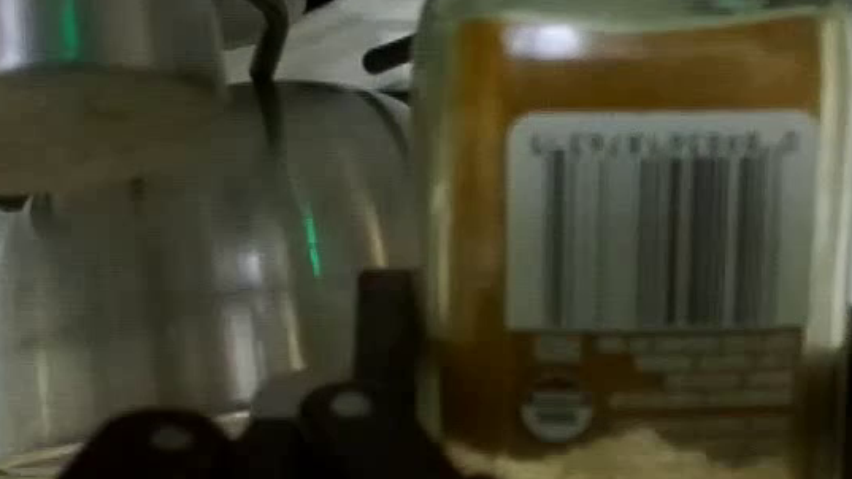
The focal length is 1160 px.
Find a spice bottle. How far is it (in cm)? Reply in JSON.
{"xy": [635, 108], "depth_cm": 13.3}
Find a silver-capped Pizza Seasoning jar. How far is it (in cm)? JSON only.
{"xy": [27, 53], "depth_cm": 11.8}
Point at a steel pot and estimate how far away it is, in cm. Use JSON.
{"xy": [176, 278], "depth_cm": 26.0}
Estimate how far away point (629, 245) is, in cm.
13.5
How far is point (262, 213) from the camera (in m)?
0.268
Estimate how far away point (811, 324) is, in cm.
13.6
